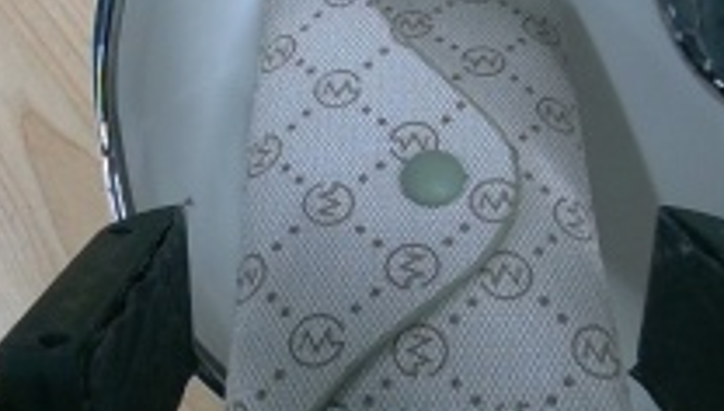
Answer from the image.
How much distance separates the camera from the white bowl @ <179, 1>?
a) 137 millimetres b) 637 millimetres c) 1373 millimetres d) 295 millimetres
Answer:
a) 137 millimetres
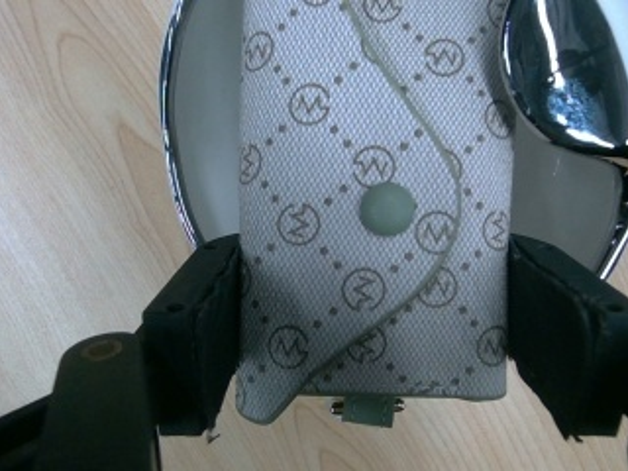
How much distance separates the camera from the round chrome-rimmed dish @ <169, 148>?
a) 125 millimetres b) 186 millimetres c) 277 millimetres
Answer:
a) 125 millimetres
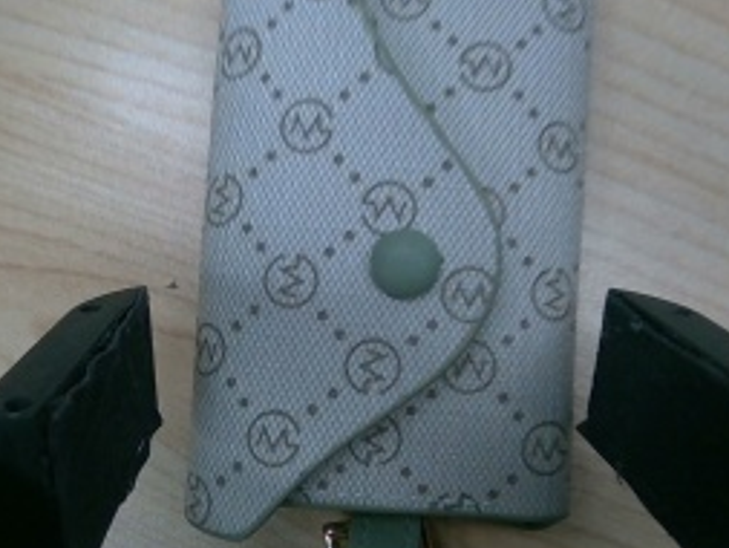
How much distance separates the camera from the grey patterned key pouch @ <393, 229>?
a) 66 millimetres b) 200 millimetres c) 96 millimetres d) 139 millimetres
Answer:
c) 96 millimetres
